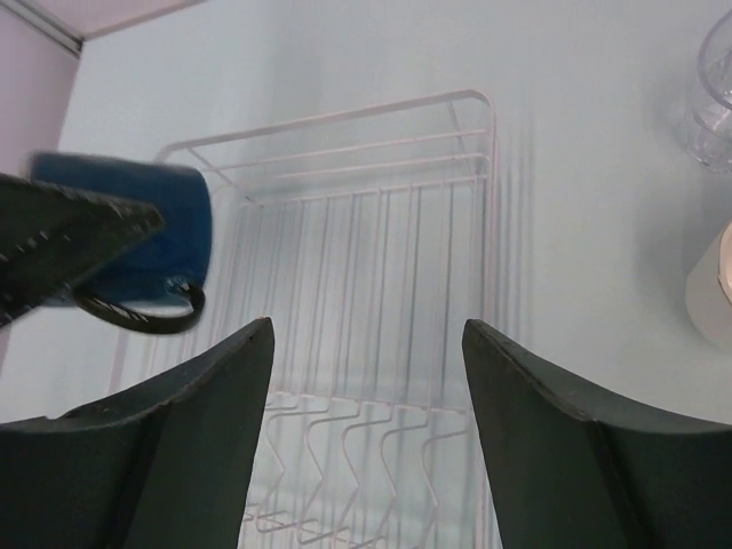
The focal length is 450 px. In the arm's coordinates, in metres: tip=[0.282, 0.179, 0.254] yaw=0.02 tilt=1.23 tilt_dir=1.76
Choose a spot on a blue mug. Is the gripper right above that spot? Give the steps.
Blue mug: at (164, 269)
Going straight down, the gripper lands at: (498, 377)
Gap right in the picture ~ -0.131 m
Gap up in the picture ~ 0.048 m
Picture right, in the arm's axes = (cos(yaw), sin(yaw)) = (cos(0.02), sin(0.02)) = (1.000, 0.020)
Picture up, in the arm's axes = (-sin(yaw), cos(yaw)) = (-0.020, 1.000)
Move = gap right * picture right + gap up * picture up = -0.131 * (1.000, 0.020) + 0.048 * (-0.020, 1.000) = (-0.132, 0.045) m
Goal = tip + move = (0.282, 0.179) + (-0.132, 0.045) = (0.150, 0.224) m
Distance to move = sqrt((-0.132)**2 + 0.045**2) = 0.139 m
Lined up (within 0.02 m)? 0.139 >= 0.02, so no
